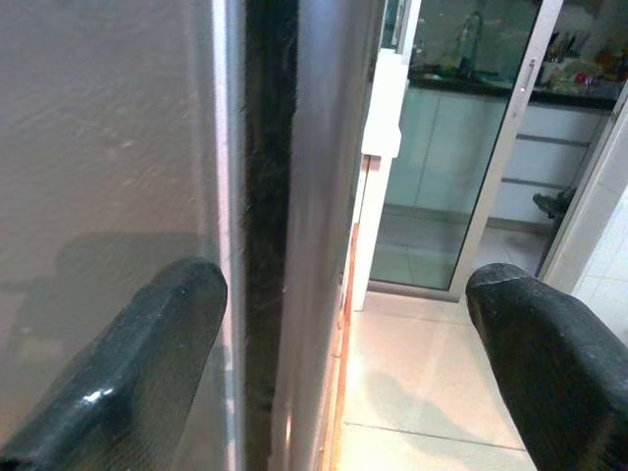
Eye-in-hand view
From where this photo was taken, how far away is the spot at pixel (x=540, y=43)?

1.136 m

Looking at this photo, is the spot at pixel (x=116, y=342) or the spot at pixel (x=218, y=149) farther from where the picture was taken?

The spot at pixel (x=218, y=149)

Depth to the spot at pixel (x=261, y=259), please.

0.123 m

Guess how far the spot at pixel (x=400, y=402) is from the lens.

1.076 m

